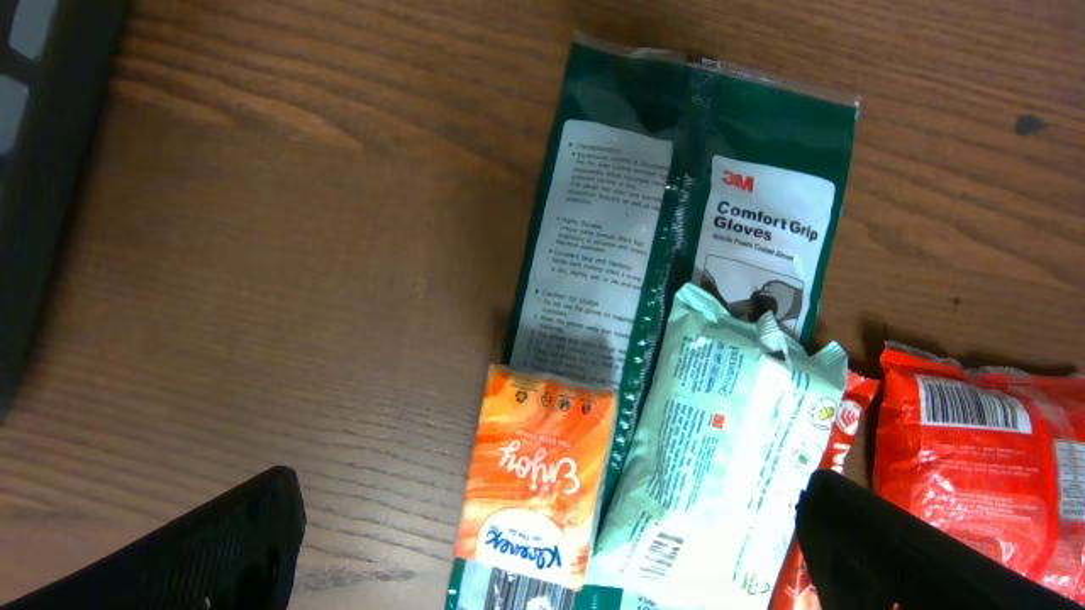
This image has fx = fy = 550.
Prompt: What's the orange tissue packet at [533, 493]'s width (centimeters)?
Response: 5.0 centimeters

